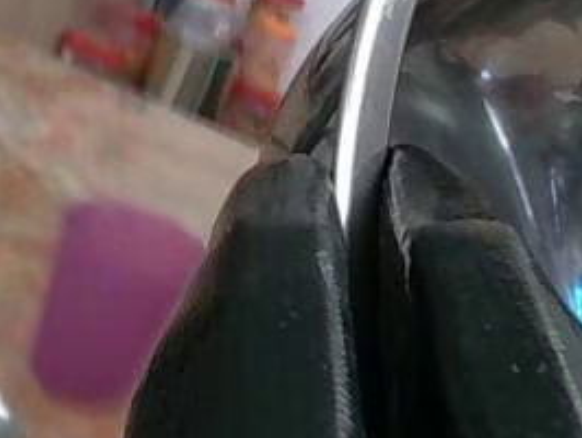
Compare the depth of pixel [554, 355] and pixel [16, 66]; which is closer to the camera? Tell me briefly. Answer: Pixel [554, 355], it seems.
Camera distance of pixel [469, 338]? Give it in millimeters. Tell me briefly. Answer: Maybe 67 millimeters.
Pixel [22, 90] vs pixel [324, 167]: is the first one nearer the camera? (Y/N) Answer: N
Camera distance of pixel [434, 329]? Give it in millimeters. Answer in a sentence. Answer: Pixel [434, 329] sits about 69 millimeters away.
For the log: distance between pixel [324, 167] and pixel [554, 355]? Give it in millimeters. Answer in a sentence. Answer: It's about 32 millimeters.
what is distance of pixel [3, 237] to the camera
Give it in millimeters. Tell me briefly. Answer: Depth: 543 millimeters.
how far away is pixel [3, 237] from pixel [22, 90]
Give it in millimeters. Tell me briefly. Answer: Estimated: 327 millimeters.
